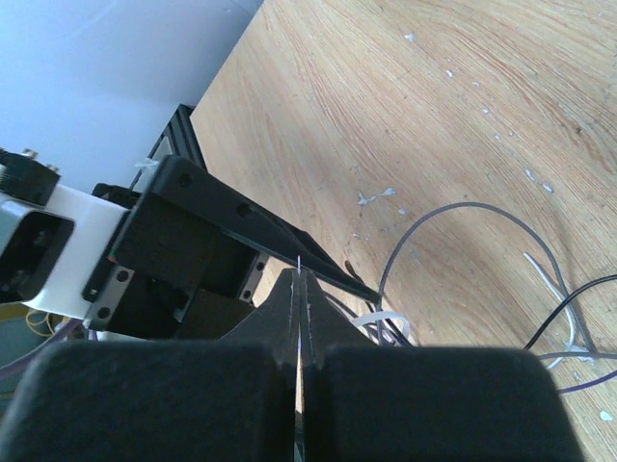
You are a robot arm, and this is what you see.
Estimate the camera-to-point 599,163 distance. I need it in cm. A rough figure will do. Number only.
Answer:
24
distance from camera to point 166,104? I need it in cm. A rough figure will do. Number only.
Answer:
69
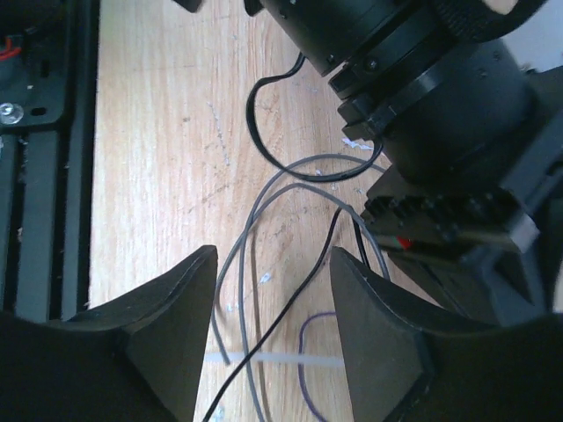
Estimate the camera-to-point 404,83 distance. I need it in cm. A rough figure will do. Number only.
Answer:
11
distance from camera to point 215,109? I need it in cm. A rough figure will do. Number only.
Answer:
25
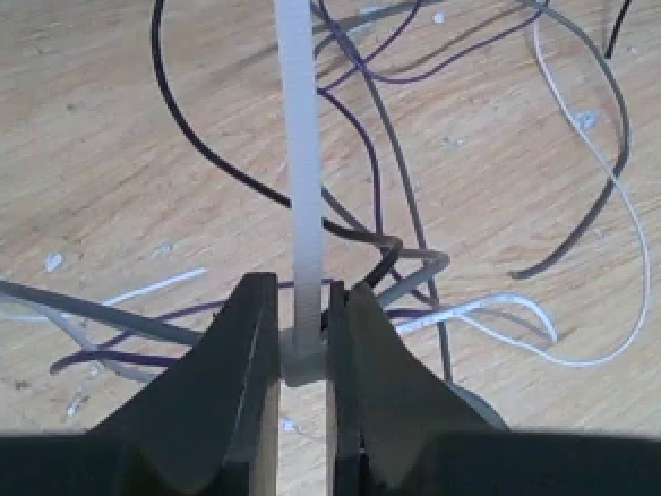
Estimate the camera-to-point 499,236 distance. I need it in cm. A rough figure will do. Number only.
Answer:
39
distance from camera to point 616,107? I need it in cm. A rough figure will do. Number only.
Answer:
42
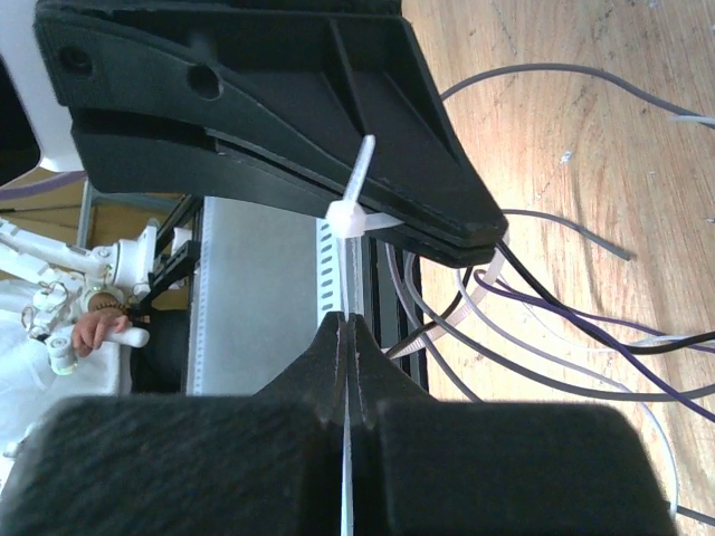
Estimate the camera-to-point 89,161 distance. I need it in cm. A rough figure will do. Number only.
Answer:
13
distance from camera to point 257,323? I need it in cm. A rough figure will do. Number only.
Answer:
52
